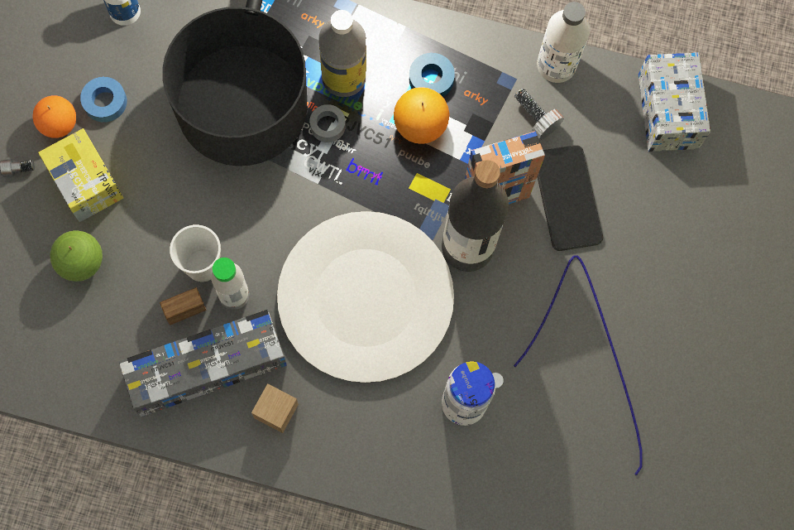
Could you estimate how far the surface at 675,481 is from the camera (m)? 1.70 metres
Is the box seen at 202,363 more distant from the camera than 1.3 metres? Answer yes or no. yes
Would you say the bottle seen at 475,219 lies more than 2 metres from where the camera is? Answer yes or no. no
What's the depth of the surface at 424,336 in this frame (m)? 1.73 metres
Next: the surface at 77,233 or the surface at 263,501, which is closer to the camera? the surface at 77,233
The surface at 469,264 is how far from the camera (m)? 1.74 metres
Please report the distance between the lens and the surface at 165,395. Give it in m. 1.65 metres
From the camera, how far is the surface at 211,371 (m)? 1.66 metres
